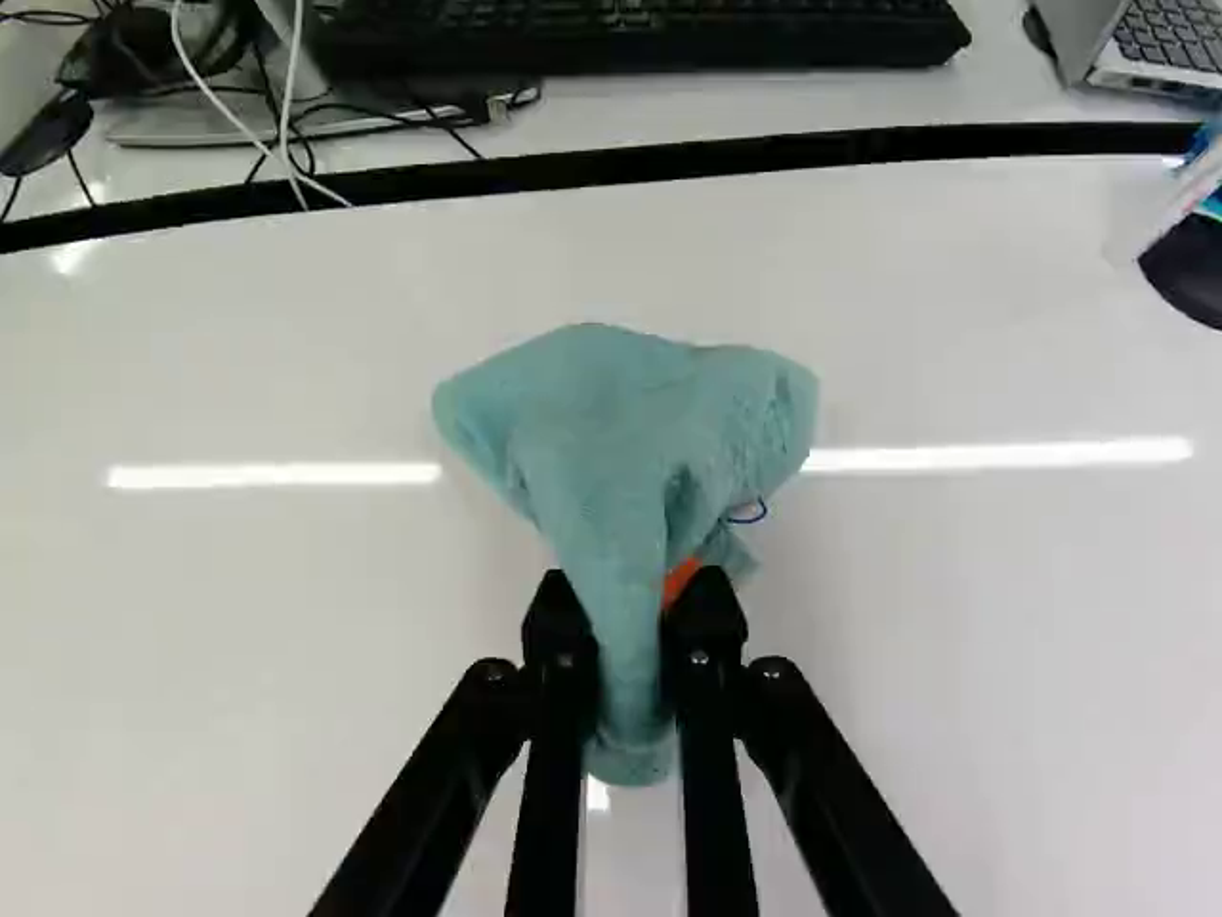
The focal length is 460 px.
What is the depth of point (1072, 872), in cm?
16.6
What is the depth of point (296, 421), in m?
0.250
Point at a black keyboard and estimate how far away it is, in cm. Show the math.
Position in the image: (375, 37)
Edges: (314, 39), (969, 39)
Size in pixels = 969 - 314 = 655 px
Physical size ~ 44.2 cm
Depth = focal length * physical size / size in pixels = 460 * 44.2 / 655 = 31.0 cm
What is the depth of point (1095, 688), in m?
0.187
